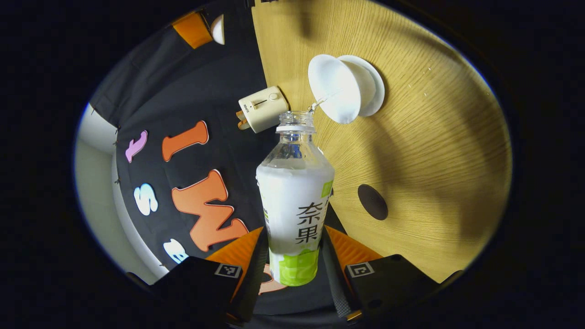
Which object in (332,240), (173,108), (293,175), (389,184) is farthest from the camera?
(173,108)

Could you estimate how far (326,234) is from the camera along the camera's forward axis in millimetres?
115

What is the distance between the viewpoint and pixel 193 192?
556 millimetres

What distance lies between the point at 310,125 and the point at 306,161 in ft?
0.093

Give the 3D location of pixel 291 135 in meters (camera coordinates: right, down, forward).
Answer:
(0.000, -0.023, 0.093)

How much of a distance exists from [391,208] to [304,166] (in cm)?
22.2

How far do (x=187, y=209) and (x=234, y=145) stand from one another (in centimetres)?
41.8

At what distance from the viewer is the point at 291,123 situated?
91mm

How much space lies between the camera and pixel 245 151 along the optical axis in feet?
2.087

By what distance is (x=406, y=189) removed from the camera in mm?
150

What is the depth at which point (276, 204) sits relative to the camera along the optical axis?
0.088 metres

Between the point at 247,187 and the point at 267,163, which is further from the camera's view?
the point at 247,187

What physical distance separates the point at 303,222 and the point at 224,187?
0.582m

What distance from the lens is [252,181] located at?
62.3cm

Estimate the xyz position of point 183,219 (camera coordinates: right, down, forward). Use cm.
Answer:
(-52.1, 28.5, 52.6)

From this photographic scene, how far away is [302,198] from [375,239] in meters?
0.397

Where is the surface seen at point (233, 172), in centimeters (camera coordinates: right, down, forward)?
(-25.8, 2.8, 62.0)

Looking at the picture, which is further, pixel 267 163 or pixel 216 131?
pixel 216 131

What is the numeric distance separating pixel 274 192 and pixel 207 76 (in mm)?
744

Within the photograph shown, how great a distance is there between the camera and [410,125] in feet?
0.344

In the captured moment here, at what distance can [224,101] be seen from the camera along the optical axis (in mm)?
549

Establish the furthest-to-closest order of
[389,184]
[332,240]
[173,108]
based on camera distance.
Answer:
[173,108] > [389,184] > [332,240]

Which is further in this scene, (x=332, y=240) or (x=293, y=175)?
(x=332, y=240)
